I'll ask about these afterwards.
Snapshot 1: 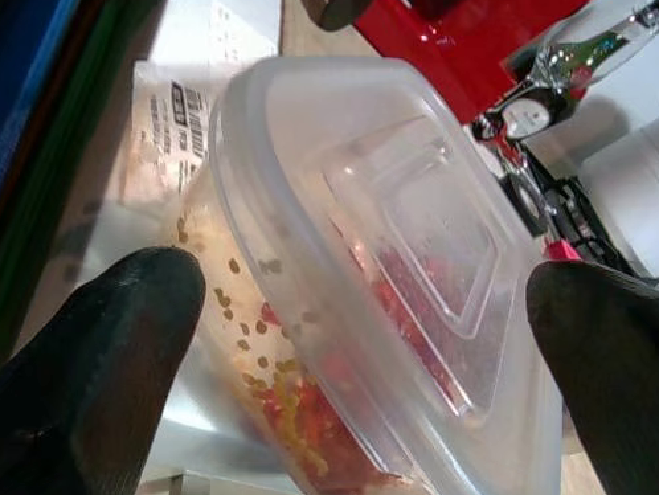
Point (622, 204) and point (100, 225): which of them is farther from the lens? Point (622, 204).
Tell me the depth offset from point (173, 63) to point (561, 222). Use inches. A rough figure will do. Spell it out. Eighteen inches.
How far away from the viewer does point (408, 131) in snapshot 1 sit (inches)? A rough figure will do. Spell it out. Nine inches.
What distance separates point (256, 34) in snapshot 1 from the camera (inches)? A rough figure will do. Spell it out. Eleven inches.
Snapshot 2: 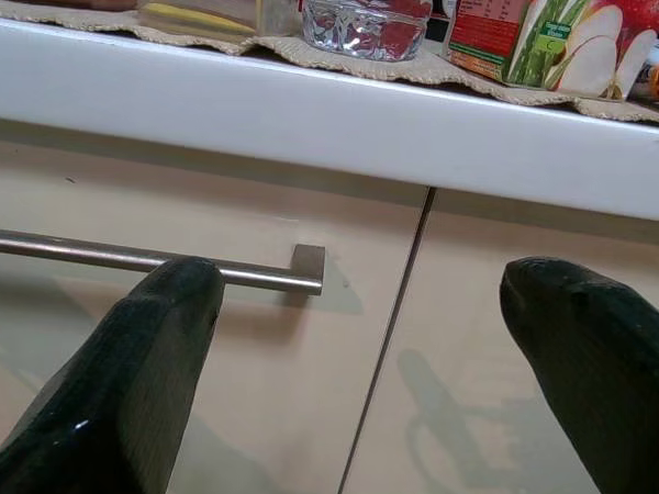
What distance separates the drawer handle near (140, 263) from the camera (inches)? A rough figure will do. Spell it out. Eight inches.
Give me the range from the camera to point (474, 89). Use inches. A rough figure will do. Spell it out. Seven inches.
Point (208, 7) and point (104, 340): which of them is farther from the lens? Point (208, 7).
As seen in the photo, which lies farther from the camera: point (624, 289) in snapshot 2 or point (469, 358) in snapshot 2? Point (469, 358) in snapshot 2.
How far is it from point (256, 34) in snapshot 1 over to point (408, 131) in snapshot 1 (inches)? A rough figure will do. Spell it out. Five inches.
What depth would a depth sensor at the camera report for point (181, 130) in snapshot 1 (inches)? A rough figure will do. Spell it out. Eight inches.
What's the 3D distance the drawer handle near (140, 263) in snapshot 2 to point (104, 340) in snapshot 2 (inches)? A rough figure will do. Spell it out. Five inches.
